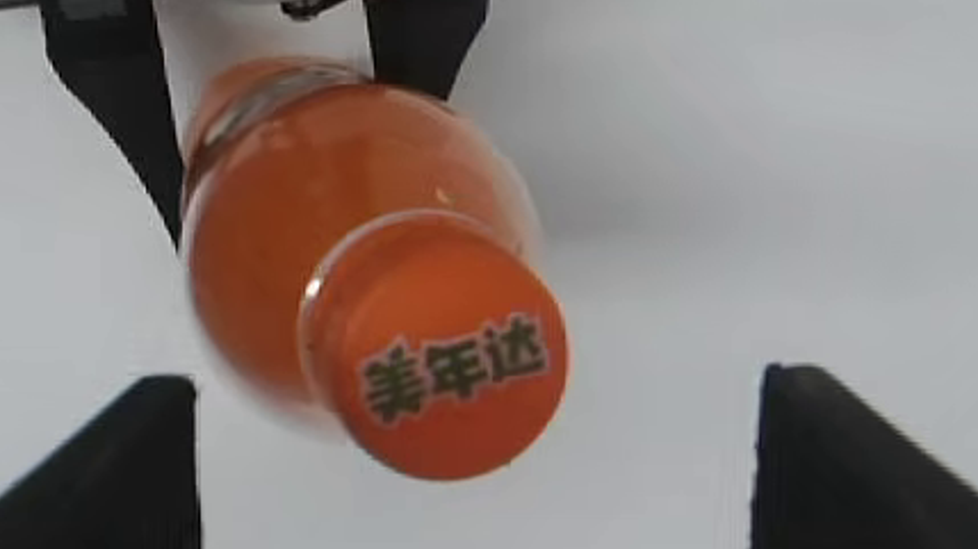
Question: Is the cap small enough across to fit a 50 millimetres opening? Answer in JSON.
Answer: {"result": true}

